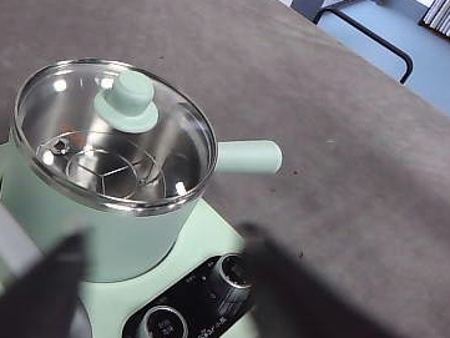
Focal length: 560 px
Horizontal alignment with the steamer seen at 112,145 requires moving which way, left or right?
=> Going by the photo, left.
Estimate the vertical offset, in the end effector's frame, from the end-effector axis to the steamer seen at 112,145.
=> Move 10.2 cm down.
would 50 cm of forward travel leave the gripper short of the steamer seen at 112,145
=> no
